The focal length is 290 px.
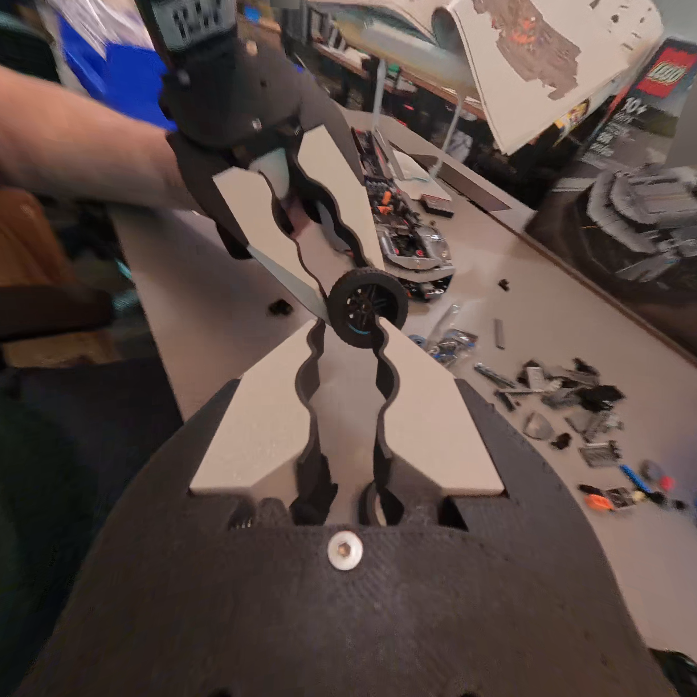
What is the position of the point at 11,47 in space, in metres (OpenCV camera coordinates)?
(-0.703, -0.627, 0.609)

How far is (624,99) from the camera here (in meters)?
0.41

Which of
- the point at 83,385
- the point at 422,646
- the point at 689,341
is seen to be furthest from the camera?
the point at 689,341

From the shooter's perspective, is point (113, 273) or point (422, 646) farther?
point (113, 273)

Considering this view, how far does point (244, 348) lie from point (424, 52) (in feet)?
1.63

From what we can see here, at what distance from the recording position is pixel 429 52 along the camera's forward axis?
0.41 m

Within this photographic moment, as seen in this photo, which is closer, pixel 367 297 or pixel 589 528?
pixel 589 528

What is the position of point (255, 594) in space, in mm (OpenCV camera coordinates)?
(-14, 37, 44)

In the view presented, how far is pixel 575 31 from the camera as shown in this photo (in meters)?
0.40

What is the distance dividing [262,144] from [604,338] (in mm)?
459

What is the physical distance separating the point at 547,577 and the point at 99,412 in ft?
1.34

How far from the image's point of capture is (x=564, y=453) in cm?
25.0

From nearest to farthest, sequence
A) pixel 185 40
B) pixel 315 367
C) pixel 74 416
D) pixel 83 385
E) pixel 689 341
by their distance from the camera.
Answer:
pixel 315 367, pixel 185 40, pixel 74 416, pixel 83 385, pixel 689 341

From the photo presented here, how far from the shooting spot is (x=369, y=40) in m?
0.44

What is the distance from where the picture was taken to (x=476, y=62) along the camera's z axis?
1.244 ft

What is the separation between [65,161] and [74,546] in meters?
0.34

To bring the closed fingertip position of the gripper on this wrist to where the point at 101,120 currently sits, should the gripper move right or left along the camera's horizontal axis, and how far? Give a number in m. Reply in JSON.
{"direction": "left", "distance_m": 0.215}

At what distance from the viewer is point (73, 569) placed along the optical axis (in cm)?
24.2

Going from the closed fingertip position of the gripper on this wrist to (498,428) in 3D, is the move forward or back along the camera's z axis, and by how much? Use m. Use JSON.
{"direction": "back", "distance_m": 0.076}

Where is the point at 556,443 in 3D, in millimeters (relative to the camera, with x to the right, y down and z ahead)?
(176, 81, 248)

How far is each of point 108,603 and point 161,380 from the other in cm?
38.9

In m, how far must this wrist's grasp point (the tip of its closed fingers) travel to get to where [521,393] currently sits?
0.22

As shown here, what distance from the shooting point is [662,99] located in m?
0.38

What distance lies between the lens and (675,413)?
323 mm

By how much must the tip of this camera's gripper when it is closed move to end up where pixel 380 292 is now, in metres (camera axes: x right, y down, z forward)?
(0.016, -0.015, 0.004)

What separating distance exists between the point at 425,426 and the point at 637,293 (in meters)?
0.57

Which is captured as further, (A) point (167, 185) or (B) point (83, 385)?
(B) point (83, 385)
